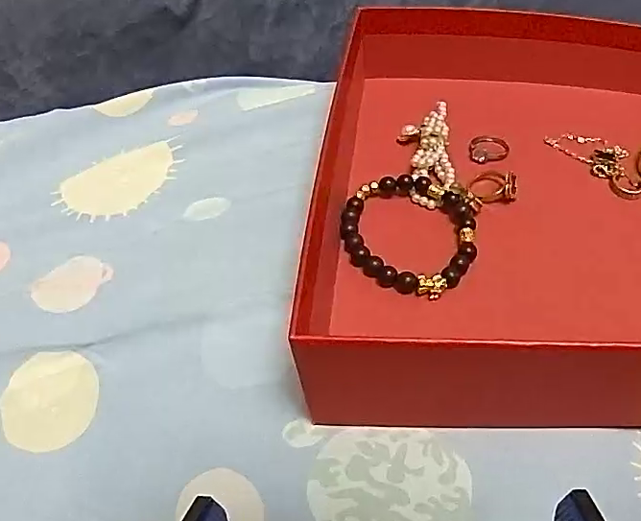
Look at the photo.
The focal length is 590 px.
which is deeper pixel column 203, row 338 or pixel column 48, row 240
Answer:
Pixel column 48, row 240 is the more distant one.
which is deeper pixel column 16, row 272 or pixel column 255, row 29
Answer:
Pixel column 255, row 29 is the more distant one.
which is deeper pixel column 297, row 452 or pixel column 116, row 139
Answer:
Pixel column 116, row 139 is the more distant one.
